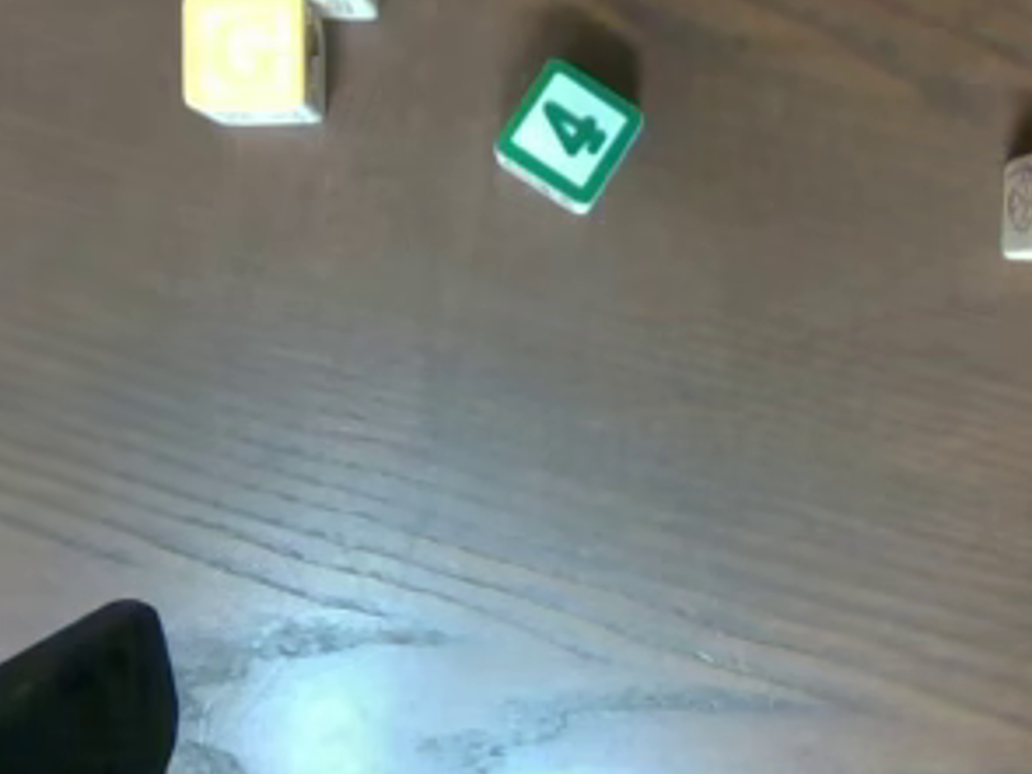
How wide is the green-lettered block @ (571, 131) from the gripper's point of view (centimetres)? No need to be exact. Number only.
3
